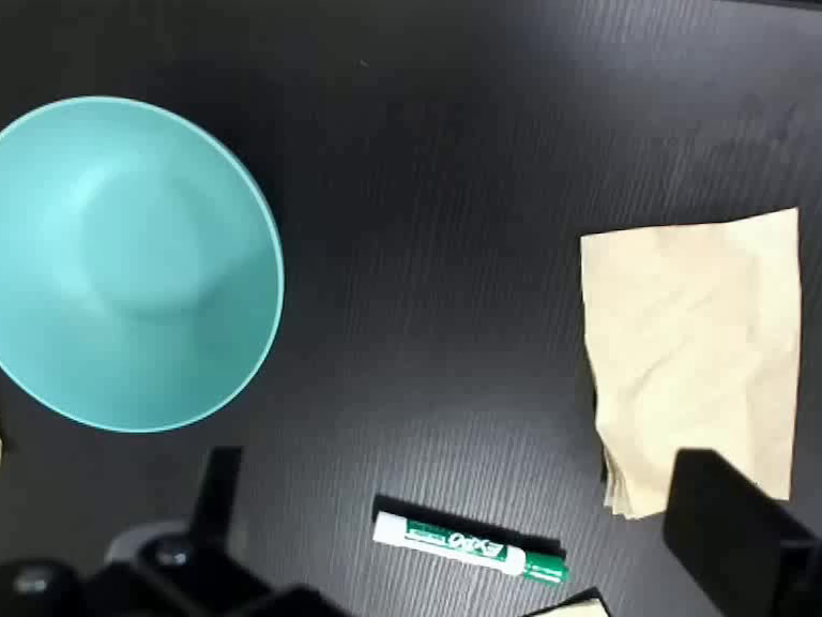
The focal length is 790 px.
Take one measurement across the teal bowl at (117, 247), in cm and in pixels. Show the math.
Physical size ≈ 17.1 cm
Edge pixels: (118, 99), (118, 431)
Size in pixels = 431 - 99 = 332 px
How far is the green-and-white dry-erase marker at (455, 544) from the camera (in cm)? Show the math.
Physical size ≈ 12.3 cm
Edge pixels: (374, 525), (568, 572)
Size in pixels = √((568 - 374)² + (572 - 525)²) = 200 px
Depth = focal length · physical size / size in pixels = 790 · 12.3 / 200 = 48.6 cm
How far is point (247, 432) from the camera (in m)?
0.493
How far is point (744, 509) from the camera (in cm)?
13.2
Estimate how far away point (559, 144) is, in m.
0.404
